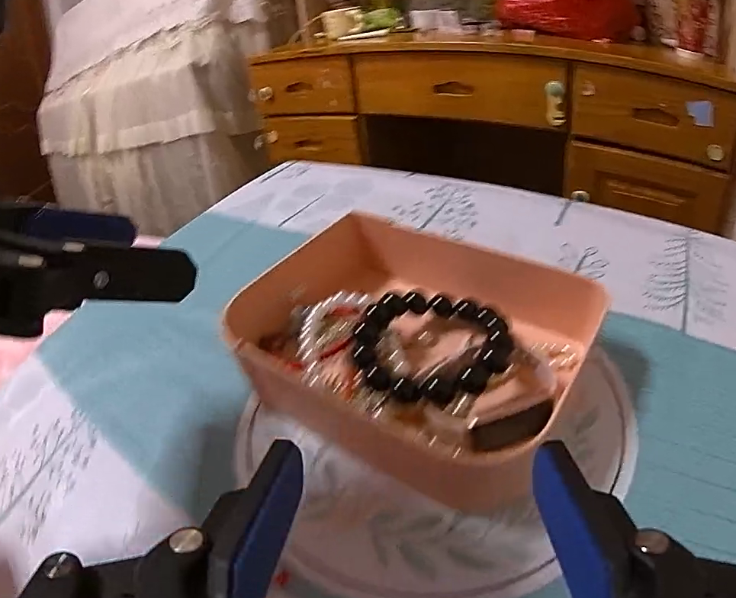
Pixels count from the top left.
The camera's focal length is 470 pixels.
The spot at (626, 385) is at a depth of 21.6 cm.
As for the spot at (249, 44) and the spot at (386, 89), the farther away is the spot at (249, 44).
The spot at (626, 385) lies at a distance from the spot at (264, 267) of about 27.1 cm.
The picture puts the spot at (264, 267) at a depth of 36.2 cm.
The distance from the camera to the spot at (165, 205) comes out to 149.3 cm.
Relative to the camera, the spot at (660, 262) sits at a depth of 29.3 cm.
The estimated depth of the spot at (277, 122) from the camera is 119.3 cm.
